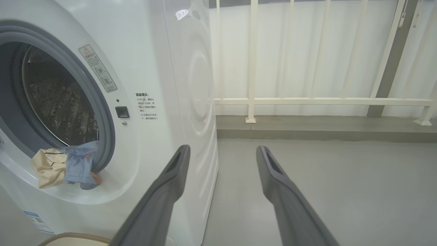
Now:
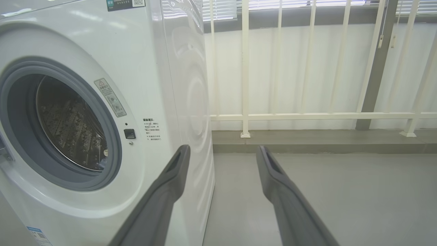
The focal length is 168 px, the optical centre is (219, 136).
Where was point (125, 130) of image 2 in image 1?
[116, 108]
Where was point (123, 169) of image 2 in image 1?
[117, 153]
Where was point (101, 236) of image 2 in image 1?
[99, 222]
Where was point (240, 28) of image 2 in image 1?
[248, 3]
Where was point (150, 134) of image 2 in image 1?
[145, 112]
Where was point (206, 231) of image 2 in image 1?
[208, 218]
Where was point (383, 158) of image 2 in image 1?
[395, 147]
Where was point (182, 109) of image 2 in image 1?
[182, 86]
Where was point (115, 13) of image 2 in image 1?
out of view
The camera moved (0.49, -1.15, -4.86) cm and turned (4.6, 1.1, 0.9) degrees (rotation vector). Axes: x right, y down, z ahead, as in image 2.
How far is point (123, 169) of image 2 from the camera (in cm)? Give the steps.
Match in image 1: (117, 153)
Lens distortion: small
Corrected for the turn = (117, 153) rotated by (-4.6, -1.1, -0.9) degrees = (112, 169)
Parallax in x = 112 - 123 = -11 px
Pixels from centre = 112 - 219 = -107 px
Depth = (focal length * move right - pixels from centre * move ahead) / parallax = (168 * 0.49 - (-107) * (-4.86)) / (-11) = (82.32 - 520.02) / (-11) = -437.7 / (-11) = 39.8 cm
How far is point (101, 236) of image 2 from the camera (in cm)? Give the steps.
Match in image 1: (99, 222)
Lens distortion: too large to triangulate
Depth ~ 49.1 cm
